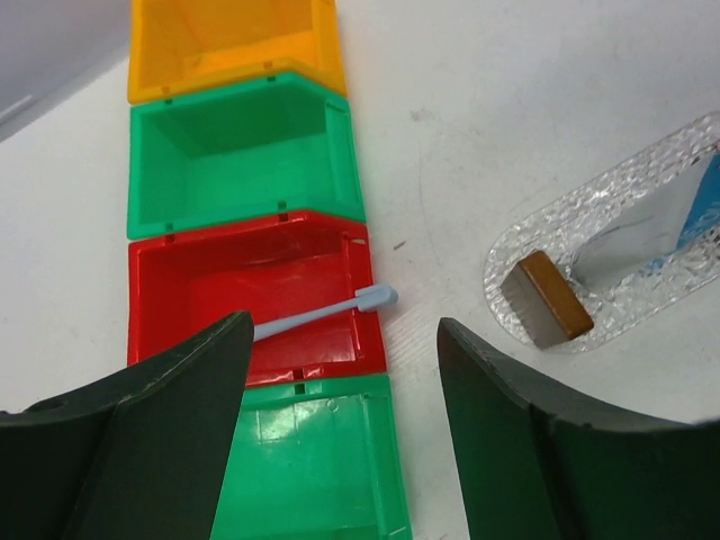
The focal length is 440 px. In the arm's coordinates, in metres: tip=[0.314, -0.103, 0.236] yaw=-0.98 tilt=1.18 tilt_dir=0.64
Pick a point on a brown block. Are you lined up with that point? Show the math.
Brown block: pixel (546, 304)
Going straight down, the gripper lands at: (387, 370)
Error right in the picture ≈ 0.105 m
Error up in the picture ≈ 0.037 m
Picture right, in the arm's axes = (cos(yaw), sin(yaw)) = (cos(-0.98), sin(-0.98)) = (0.557, -0.830)
Picture up, in the arm's axes = (-sin(yaw), cos(yaw)) = (0.830, 0.557)
Move = error right × picture right + error up × picture up = 0.105 × (0.557, -0.830) + 0.037 × (0.830, 0.557) = (0.089, -0.067) m
Goal = tip + move = (0.314, -0.103) + (0.089, -0.067) = (0.403, -0.170) m
Length of the move = √(0.089² + (-0.067)²) = 0.111 m
Lined up (within 0.02 m)? 0.111 ≥ 0.02, so no
